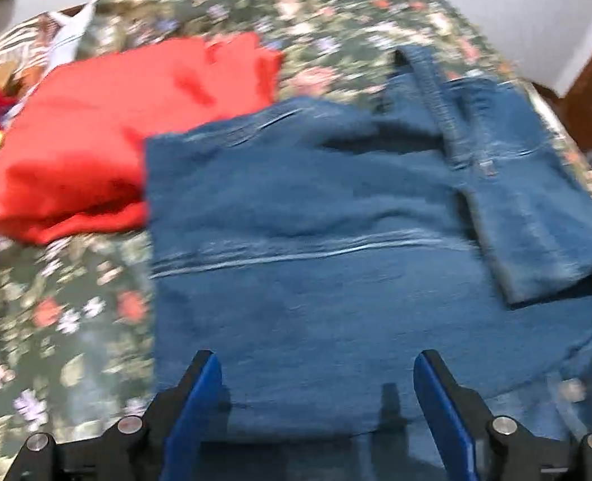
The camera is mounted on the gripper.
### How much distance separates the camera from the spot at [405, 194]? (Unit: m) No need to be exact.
0.23

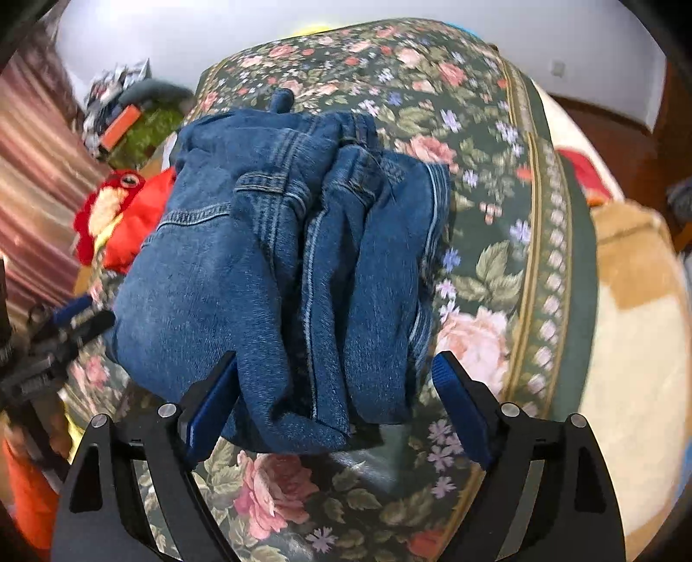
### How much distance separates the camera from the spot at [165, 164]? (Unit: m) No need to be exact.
0.50

